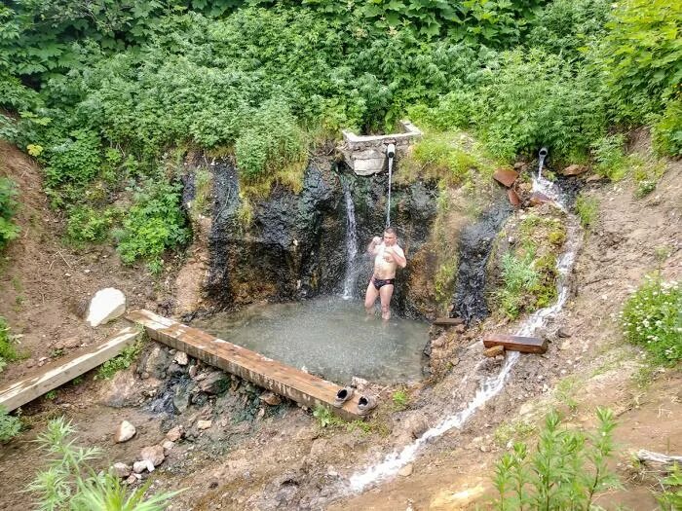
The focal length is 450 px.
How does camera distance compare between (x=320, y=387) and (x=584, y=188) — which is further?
(x=584, y=188)

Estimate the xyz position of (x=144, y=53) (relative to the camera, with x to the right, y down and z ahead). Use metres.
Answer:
(-4.15, -4.29, 9.58)

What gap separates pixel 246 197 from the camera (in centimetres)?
820

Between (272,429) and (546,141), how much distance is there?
243 inches

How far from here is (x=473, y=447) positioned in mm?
4215

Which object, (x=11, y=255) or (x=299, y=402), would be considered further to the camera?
(x=11, y=255)

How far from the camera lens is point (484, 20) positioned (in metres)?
9.48

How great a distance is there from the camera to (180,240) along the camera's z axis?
8.23 m

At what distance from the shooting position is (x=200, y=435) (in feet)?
18.9

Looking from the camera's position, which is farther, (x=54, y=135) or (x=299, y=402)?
(x=54, y=135)

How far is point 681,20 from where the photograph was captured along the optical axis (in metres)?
5.88

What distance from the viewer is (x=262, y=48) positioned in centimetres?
942

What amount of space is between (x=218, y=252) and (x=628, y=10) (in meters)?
7.46

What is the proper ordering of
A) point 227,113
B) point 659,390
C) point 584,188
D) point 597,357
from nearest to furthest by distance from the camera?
point 659,390
point 597,357
point 584,188
point 227,113

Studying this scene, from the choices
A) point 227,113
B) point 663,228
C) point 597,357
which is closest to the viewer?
point 597,357

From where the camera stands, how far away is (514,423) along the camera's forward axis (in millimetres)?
4199

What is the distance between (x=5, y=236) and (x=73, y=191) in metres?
1.55

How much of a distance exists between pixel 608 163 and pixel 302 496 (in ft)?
20.3

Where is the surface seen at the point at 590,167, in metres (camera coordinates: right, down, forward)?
(3.93, -1.38, 7.12)

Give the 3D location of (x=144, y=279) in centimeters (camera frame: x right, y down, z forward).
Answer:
(-345, 43, 796)

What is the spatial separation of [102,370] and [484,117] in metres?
7.54

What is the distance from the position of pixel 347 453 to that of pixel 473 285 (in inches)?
131

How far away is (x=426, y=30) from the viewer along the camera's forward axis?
9.37 meters
